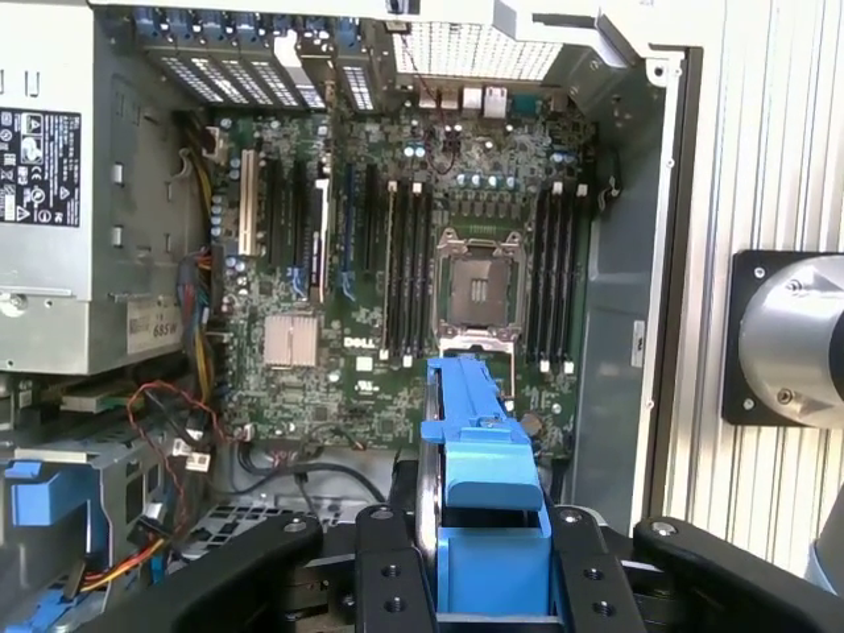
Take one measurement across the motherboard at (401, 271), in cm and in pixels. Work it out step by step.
Real size ≈ 31.8 cm
Endpoints: (215, 263), (583, 279)
Size in the image = sqrt((583 - 215)^2 + (279 - 263)^2) = 368 px
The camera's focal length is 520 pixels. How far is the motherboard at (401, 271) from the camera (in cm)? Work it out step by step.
Distance from the camera = focal length * real size / size in the image = 520 * 31.8 / 368 = 44.9 cm
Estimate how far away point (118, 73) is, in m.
0.316
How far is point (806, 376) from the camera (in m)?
0.414
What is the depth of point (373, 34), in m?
0.315
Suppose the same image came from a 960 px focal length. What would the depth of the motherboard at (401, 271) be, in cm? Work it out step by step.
Distance from the camera = focal length * real size / size in the image = 960 * 31.8 / 368 = 83.0 cm
